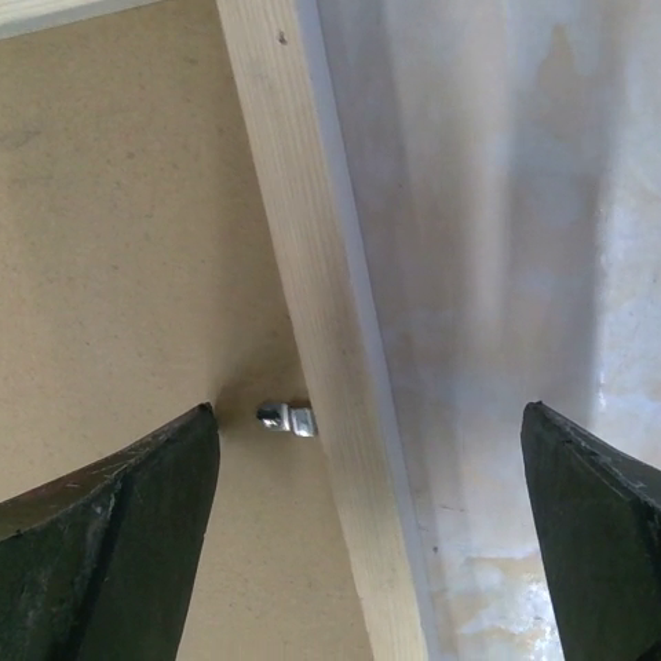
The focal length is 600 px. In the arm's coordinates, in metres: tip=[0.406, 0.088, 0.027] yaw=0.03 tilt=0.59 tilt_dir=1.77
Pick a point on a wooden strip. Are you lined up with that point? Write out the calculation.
Wooden strip: at (270, 26)
Spot straight below the gripper: (370, 416)
Error right in the image ≈ -0.016 m
Error up in the image ≈ 0.086 m
Image right, in the arm's axes = (cos(yaw), sin(yaw)) = (cos(0.03), sin(0.03)) = (1.000, 0.030)
Image up, in the arm's axes = (-sin(yaw), cos(yaw)) = (-0.030, 1.000)
Move = error right × image right + error up × image up = -0.016 × (1.000, 0.030) + 0.086 × (-0.030, 1.000) = (-0.019, 0.086) m
Goal = tip + move = (0.406, 0.088) + (-0.019, 0.086) = (0.387, 0.174) m
Distance to move = √((-0.019)² + 0.086²) = 0.088 m
Lined up (within 0.02 m)? 0.088 ≥ 0.02, so no
